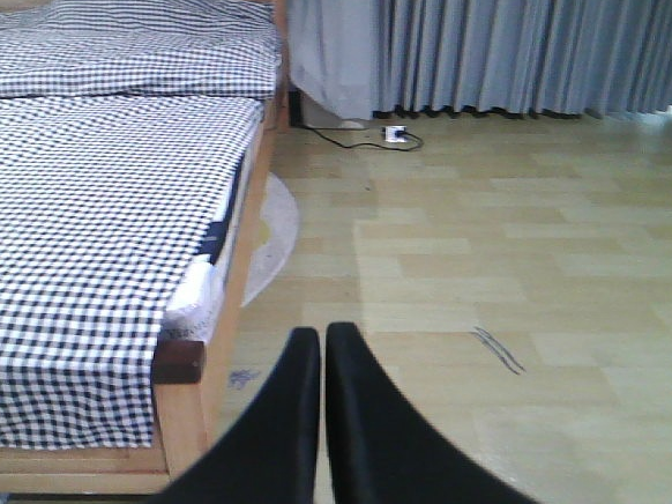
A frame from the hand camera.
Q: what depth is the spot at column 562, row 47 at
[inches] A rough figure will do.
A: About 111 inches from the camera.
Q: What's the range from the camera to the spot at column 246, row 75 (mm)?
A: It's roughly 1697 millimetres from the lens.
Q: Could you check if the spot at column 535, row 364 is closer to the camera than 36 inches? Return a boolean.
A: false
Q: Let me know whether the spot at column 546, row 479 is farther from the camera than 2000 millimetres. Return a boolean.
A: false
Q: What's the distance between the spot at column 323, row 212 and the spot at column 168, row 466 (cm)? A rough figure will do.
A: The distance is about 133 centimetres.
